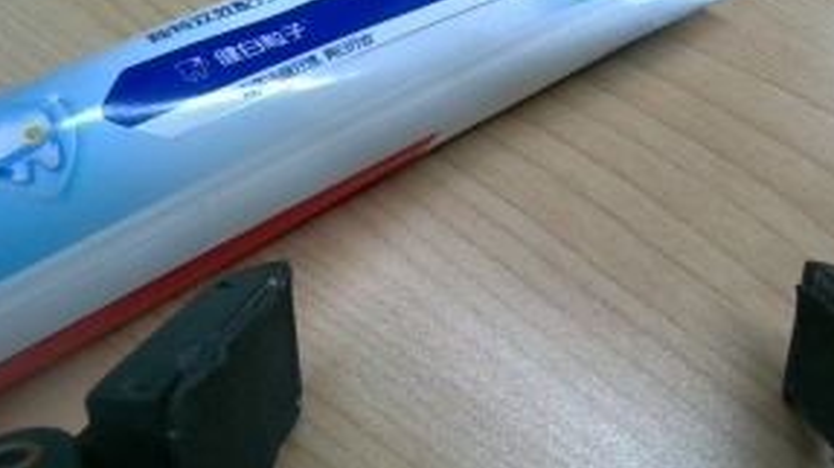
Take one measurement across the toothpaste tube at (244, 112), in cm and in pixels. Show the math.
Physical size ≈ 3.7 cm
Edge pixels: (192, 15), (303, 220)
Size in pixels = sqrt((303 - 192)^2 + (220 - 15)^2) = 233 px
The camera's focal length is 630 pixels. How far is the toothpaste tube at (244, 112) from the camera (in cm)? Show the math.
Distance from the camera = focal length * physical size / size in pixels = 630 * 3.7 / 233 = 10.0 cm
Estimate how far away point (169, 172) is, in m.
0.094
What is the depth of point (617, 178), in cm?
12.4
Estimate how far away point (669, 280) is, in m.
0.113
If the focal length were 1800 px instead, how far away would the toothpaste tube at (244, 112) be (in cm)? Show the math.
Distance from the camera = focal length * physical size / size in pixels = 1800 * 3.7 / 233 = 28.6 cm
